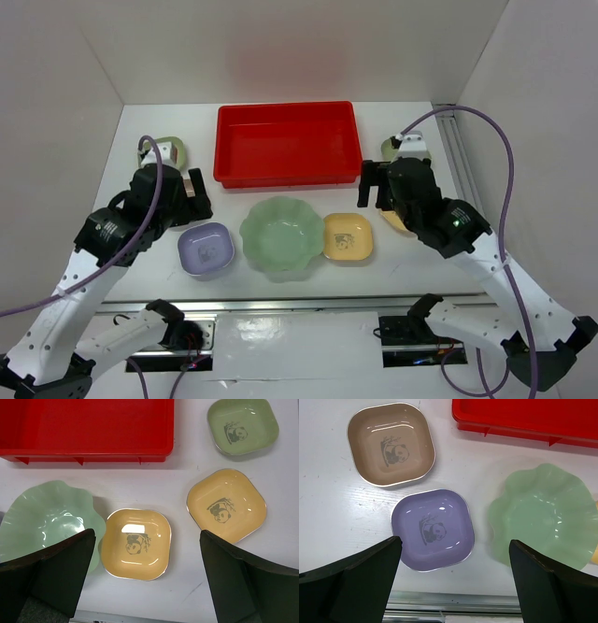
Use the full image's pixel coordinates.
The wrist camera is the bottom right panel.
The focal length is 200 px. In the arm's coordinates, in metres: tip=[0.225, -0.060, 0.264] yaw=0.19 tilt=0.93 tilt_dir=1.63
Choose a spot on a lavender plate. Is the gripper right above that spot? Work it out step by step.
Lavender plate: pixel (432, 530)
Where the gripper would land: (438, 532)
Gap right in the image: about -0.009 m
Gap up in the image: about 0.004 m
Image right, in the arm's axes = (cos(yaw), sin(yaw)) = (cos(0.19), sin(0.19)) = (0.982, 0.189)
Image up, in the arm's axes = (-sin(yaw), cos(yaw)) = (-0.189, 0.982)
Move = gap right * image right + gap up * image up = -0.009 * (0.982, 0.189) + 0.004 * (-0.189, 0.982) = (-0.010, 0.002) m
New position = tip + move = (0.225, -0.060) + (-0.010, 0.002) = (0.215, -0.058) m
Distance to move = sqrt((-0.010)^2 + 0.002^2) = 0.010 m
Lined up (within 0.02 m)? 0.010 < 0.02, so yes
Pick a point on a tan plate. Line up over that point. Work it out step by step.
Tan plate: pixel (391, 443)
Where the gripper would land: (438, 532)
Gap right in the image: about -0.092 m
Gap up in the image: about 0.172 m
Image right, in the arm's axes = (cos(yaw), sin(yaw)) = (cos(0.19), sin(0.19)) = (0.982, 0.189)
Image up, in the arm's axes = (-sin(yaw), cos(yaw)) = (-0.189, 0.982)
Move = gap right * image right + gap up * image up = -0.092 * (0.982, 0.189) + 0.172 * (-0.189, 0.982) = (-0.123, 0.152) m
New position = tip + move = (0.225, -0.060) + (-0.123, 0.152) = (0.102, 0.092) m
Distance to move = sqrt((-0.123)^2 + 0.152^2) = 0.196 m
Lined up to begin with (within 0.02 m)? 0.196 >= 0.02, so no
